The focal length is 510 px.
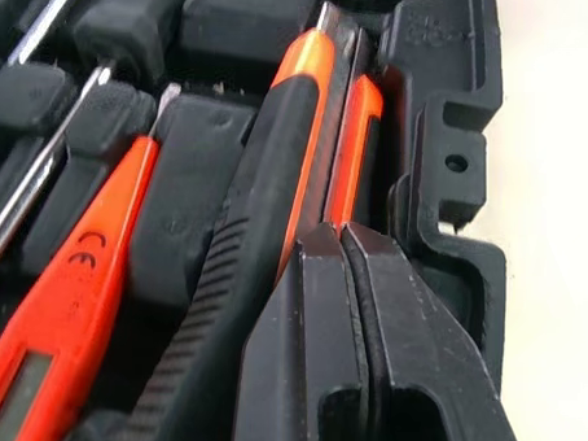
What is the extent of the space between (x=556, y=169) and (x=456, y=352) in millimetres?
107

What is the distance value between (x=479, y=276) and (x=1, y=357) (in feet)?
0.287

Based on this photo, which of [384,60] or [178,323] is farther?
[384,60]

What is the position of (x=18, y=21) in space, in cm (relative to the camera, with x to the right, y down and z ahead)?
(-7.8, -5.6, 14.4)

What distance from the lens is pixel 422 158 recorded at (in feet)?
0.360

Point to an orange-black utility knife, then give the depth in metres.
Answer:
(272, 161), 0.105 metres

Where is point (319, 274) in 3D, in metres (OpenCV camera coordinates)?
(0.004, 0.008, 0.076)

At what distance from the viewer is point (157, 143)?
0.390ft

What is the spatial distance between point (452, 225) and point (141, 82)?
8.7cm

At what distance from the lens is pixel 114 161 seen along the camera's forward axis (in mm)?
117

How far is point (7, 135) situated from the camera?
120 mm

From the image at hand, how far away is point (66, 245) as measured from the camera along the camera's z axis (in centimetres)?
10.2

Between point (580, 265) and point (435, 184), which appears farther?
point (580, 265)

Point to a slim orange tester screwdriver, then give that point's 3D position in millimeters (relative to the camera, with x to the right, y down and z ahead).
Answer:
(51, 345), at (-44, 23, 92)

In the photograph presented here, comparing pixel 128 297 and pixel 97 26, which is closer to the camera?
pixel 128 297

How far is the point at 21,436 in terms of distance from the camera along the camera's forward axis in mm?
85

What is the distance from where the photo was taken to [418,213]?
102 millimetres

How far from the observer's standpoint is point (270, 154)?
106 mm
